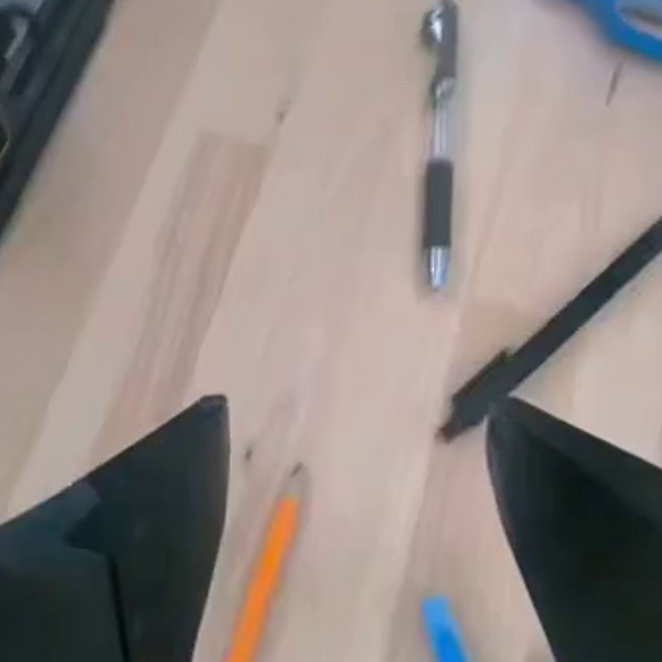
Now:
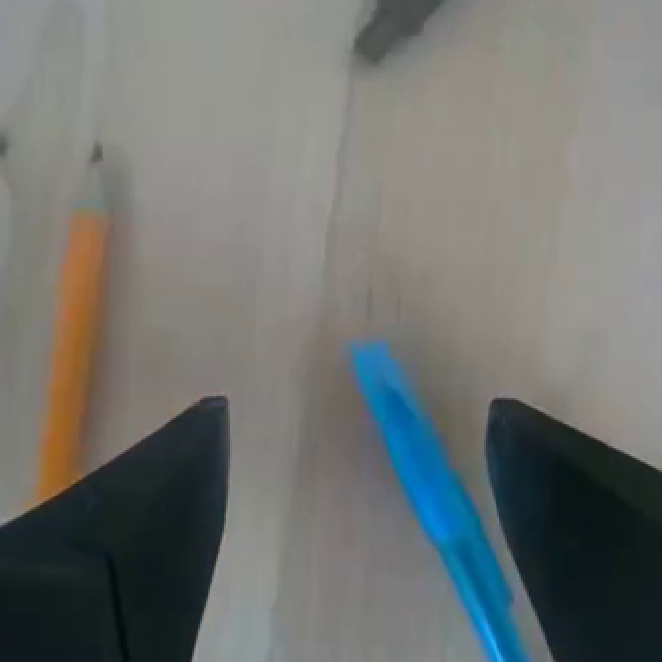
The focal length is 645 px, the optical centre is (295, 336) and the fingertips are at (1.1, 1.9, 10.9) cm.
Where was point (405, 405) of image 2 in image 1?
[452, 640]
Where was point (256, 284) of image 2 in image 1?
[372, 550]
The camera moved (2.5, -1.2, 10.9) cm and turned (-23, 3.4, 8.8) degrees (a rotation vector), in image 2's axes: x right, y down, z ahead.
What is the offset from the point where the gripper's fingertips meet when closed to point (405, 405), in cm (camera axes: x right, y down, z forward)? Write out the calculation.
Match in image 1: (452, 640)
Lens distortion: small
With the camera's turn undone = (452, 640) rotated by (23, -3.4, -8.8) degrees = (421, 339)
Parallax in y = 339 - 405 = -66 px
Pixels from centre = 339 - 336 = 3 px
Depth = (focal length · move down - pixels from centre · move ahead) / parallax = (645 · (-1.2) - 3 · 10.9) / (-66) = (-774 - 32.7) / (-66) = -806.7 / (-66) = 12.2 cm
Right of the camera = (x - centre x) · depth / focal length = (405 - 295) · 12.2 / 645 = 2.1 cm
Down from the camera = (y - centre y) · depth / focal length = (405 - 336) · 12.2 / 645 = 1.3 cm
From the fingertips = (right, down, depth) - fingertips = (2.1, 1.3, 12.2) - (1.1, 1.9, 10.9) = (1.0, -0.6, 1.3) cm
Between the fingers? maybe
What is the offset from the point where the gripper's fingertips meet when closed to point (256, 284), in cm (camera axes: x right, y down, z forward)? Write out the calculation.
Match in image 1: (372, 550)
Lens distortion: small
With the camera's turn undone = (372, 550) rotated by (23, -3.4, -8.8) degrees = (341, 273)
Parallax in x = 341 - 256 = 85 px
Pixels from centre = 341 - 295 = 46 px
Depth = (focal length · move right - pixels from centre · move ahead) / parallax = (645 · 2.5 - 46 · 10.9) / 85 = (1612.5 - 501.4) / 85 = 1111.1 / 85 = 13.1 cm
Right of the camera = (x - centre x) · depth / focal length = (256 - 295) · 13.1 / 645 = -0.8 cm
Down from the camera = (y - centre y) · depth / focal length = (284 - 336) · 13.1 / 645 = -1.1 cm
From the fingertips = (right, down, depth) - fingertips = (-0.8, -1.1, 13.1) - (1.1, 1.9, 10.9) = (-1.9, -3.0, 2.2) cm
Between the fingers? no
